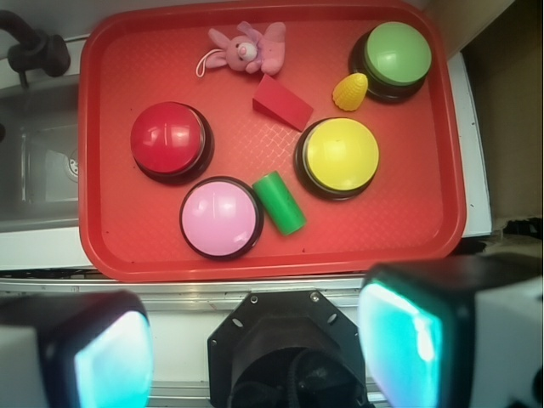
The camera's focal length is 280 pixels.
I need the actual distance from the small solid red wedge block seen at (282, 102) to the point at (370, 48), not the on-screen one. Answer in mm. 103
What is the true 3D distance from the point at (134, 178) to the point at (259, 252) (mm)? 160
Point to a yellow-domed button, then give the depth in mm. (340, 155), 273 mm
